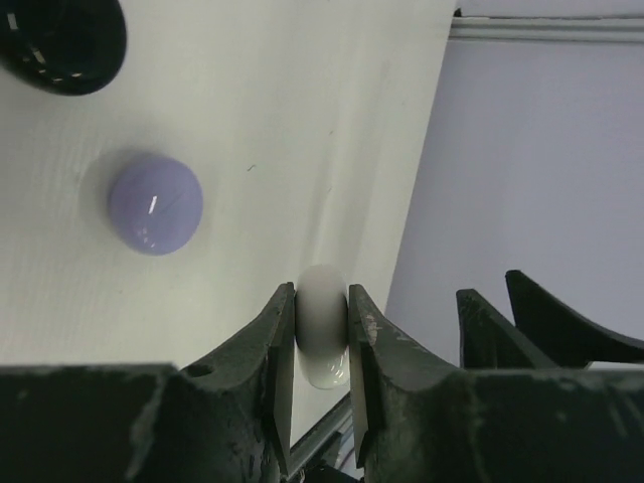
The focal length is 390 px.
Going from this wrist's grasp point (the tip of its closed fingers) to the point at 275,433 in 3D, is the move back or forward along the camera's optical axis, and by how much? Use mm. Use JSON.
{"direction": "back", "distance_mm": 58}

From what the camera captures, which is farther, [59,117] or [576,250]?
[576,250]

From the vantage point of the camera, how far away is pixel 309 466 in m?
0.530

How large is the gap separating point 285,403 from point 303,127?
251mm

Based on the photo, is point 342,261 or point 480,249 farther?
point 480,249

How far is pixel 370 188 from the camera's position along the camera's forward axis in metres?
0.511

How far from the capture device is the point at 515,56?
0.718 m

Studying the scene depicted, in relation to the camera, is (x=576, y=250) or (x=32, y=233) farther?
(x=576, y=250)

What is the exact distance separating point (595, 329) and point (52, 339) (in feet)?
1.165

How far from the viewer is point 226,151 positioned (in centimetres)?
24.5

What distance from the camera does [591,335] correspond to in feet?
0.995

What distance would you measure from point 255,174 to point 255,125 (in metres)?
0.034

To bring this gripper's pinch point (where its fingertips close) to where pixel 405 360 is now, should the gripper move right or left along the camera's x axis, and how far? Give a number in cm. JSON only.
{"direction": "right", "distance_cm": 1.8}

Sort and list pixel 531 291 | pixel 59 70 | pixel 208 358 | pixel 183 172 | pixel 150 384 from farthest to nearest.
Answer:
1. pixel 531 291
2. pixel 183 172
3. pixel 59 70
4. pixel 208 358
5. pixel 150 384

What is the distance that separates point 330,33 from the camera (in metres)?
0.325

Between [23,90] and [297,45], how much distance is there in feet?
0.632

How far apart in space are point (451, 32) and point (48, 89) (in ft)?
2.574

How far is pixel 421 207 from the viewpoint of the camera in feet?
2.558

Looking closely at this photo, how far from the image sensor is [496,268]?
72.1 centimetres

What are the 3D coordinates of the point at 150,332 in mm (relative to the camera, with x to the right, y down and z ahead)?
(-101, 52, 222)

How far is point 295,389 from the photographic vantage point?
0.443 m

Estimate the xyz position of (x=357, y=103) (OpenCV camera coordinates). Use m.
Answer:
(0.031, -0.143, 0.409)

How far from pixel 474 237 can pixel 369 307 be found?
2.222 feet

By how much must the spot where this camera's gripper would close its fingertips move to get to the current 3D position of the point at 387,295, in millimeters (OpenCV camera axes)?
(117, 86, 608)

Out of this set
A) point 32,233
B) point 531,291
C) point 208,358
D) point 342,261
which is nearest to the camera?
point 208,358

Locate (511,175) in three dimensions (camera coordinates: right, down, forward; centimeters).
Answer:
(33.6, -11.9, 71.5)

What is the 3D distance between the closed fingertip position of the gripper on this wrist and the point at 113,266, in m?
0.111
